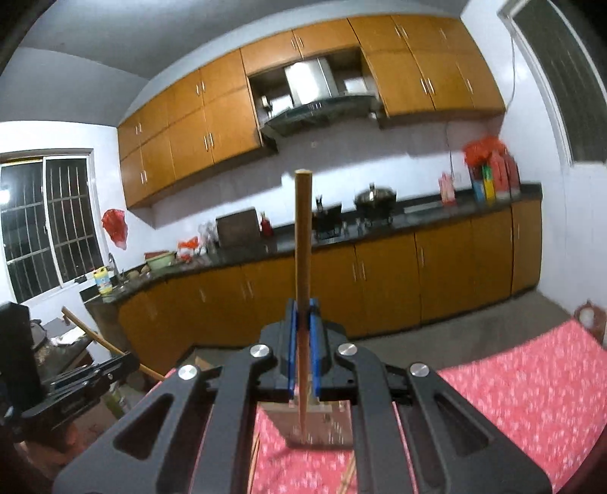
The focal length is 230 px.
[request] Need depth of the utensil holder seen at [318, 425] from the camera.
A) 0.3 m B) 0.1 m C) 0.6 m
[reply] A) 0.3 m
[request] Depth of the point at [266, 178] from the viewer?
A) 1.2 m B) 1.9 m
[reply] B) 1.9 m
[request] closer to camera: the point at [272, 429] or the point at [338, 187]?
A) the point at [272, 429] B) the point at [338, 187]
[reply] A) the point at [272, 429]
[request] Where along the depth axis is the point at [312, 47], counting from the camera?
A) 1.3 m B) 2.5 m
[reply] A) 1.3 m
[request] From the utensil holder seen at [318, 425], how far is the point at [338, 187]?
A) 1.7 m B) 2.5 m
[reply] A) 1.7 m
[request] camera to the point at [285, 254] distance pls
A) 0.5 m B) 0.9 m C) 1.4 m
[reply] C) 1.4 m
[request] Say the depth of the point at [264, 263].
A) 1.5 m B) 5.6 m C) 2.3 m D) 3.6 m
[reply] A) 1.5 m
